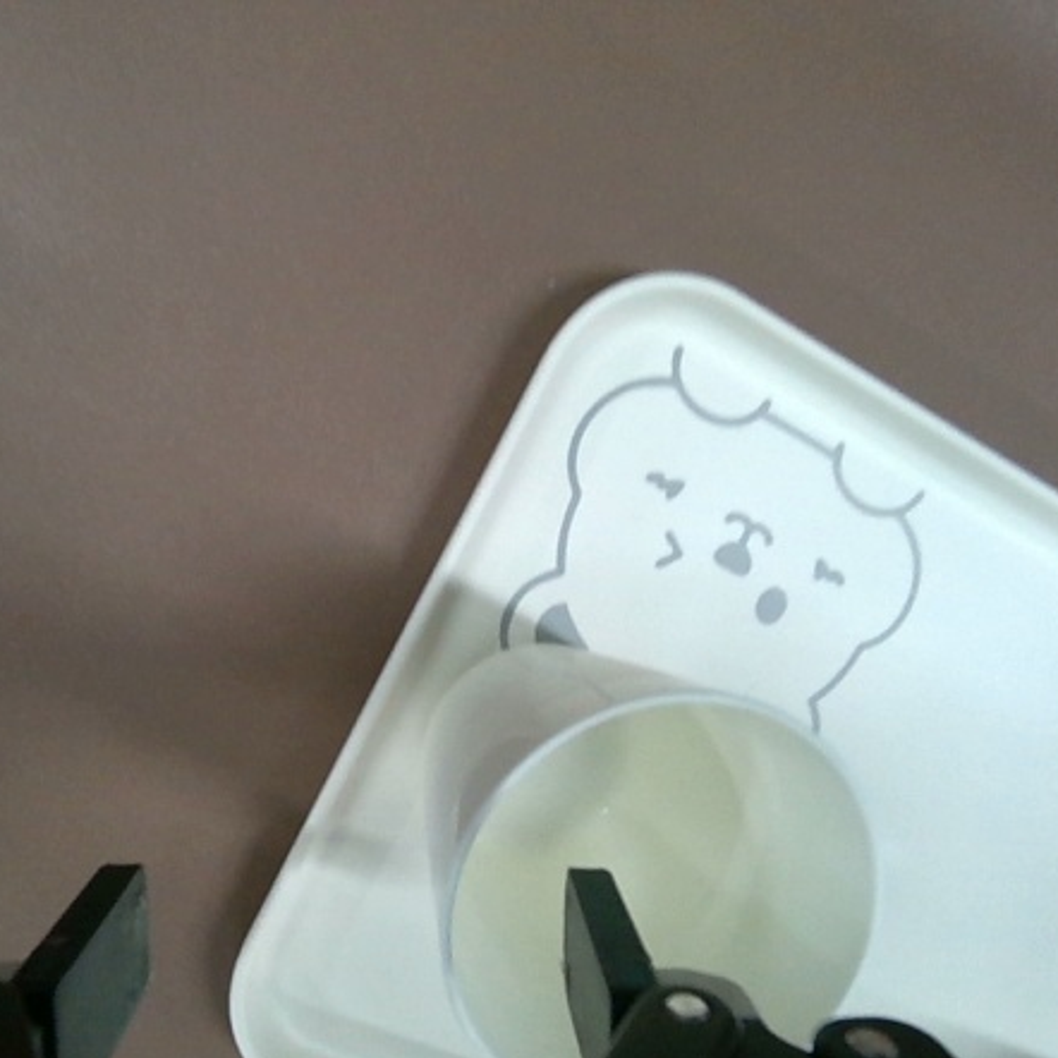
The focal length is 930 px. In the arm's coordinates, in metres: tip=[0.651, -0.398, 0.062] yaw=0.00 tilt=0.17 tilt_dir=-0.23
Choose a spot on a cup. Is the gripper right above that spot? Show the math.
Cup: pixel (692, 838)
Where the gripper would land: (331, 825)
Offset right in the picture ~ 0.079 m
Offset up in the picture ~ -0.001 m
Picture right, in the arm's axes = (cos(yaw), sin(yaw)) = (cos(0.00), sin(0.00)) = (1.000, 0.000)
Picture up, in the arm's axes = (-sin(yaw), cos(yaw)) = (0.000, 1.000)
Move = offset right * picture right + offset up * picture up = 0.079 * (1.000, 0.000) + (-0.001) * (0.000, 1.000) = (0.079, -0.001) m
Goal = tip + move = (0.651, -0.398) + (0.079, -0.001) = (0.730, -0.399) m
Distance to move = sqrt(0.079**2 + (-0.001)**2) = 0.079 m
Lined up (within 0.02 m)? 0.079 >= 0.02, so no
